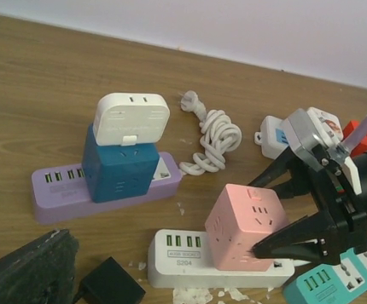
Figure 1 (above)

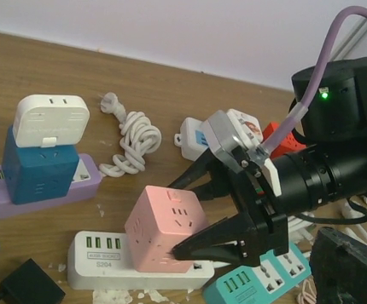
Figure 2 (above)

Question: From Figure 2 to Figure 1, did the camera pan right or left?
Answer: Left.

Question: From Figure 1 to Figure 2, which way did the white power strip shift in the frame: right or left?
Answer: Left.

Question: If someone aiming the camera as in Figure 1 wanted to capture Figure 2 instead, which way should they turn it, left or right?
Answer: Right.

